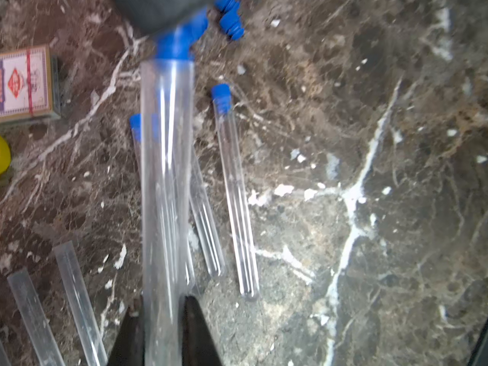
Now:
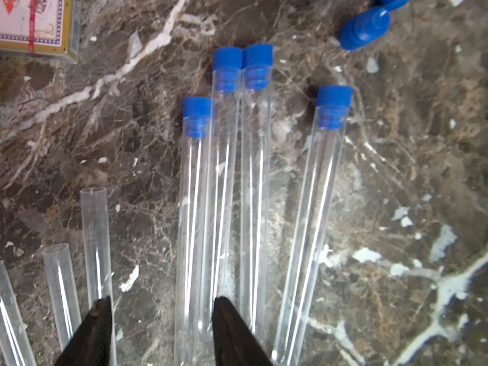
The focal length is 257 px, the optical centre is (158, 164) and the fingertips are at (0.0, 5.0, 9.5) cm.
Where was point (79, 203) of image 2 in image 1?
[75, 208]
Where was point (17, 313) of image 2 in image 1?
[41, 310]
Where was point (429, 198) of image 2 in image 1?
[309, 138]
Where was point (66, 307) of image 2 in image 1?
[78, 294]
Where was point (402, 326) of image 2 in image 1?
[331, 237]
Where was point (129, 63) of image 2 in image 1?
[93, 109]
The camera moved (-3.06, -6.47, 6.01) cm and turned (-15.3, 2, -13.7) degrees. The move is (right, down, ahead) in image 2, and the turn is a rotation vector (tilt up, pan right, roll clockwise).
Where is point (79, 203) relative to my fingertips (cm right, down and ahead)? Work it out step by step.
In image 1: (75, 208)
Lens distortion: small
Corrected for the turn = (75, 208) rotated by (15.3, -2, 13.7) degrees = (65, 117)
Shift in y = 117 − 203 = -86 px
Pixels from centre = 117 − 164 = -47 px
Depth = (focal length × move down − pixels from centre × move ahead) / shift = (257 × (-6.47) − (-47) × 6.01) / (-86) = (-1662.79 − (-282.47)) / (-86) = -1380.32 / (-86) = 16.1 cm
Right of the camera = (x − centre x) × depth / focal length = (79 − 158) × 16.1 / 257 = -4.9 cm
Down from the camera = (y − centre y) × depth / focal length = (203 − 164) × 16.1 / 257 = 2.4 cm
Offset = (right, down, depth) − fingertips = (-4.9, 2.4, 16.1) − (0.0, 5.0, 9.5) = (-4.9, -2.6, 6.6) cm
Is that point where the fingertips would close? no
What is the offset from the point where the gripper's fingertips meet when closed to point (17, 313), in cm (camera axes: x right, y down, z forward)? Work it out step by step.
In image 1: (41, 310)
Lens distortion: small
Corrected for the turn = (41, 310) rotated by (15.3, -2, 13.7) degrees = (20, 203)
Shift in y = 203 − 313 = -110 px
Pixels from centre = 203 − 164 = 39 px
Depth = (focal length × move down − pixels from centre × move ahead) / shift = (257 × (-6.47) − 39 × 6.01) / (-110) = (-1662.79 − 234.39) / (-110) = -1897.18 / (-110) = 17.2 cm
Right of the camera ≈ -9.4 cm
Down from the camera ≈ 9.4 cm
Offset = (right, down, depth) − fingertips = (-9.4, 9.4, 17.2) − (0.0, 5.0, 9.5) = (-9.4, 4.4, 7.7) cm
Is that point where the fingertips would close? no
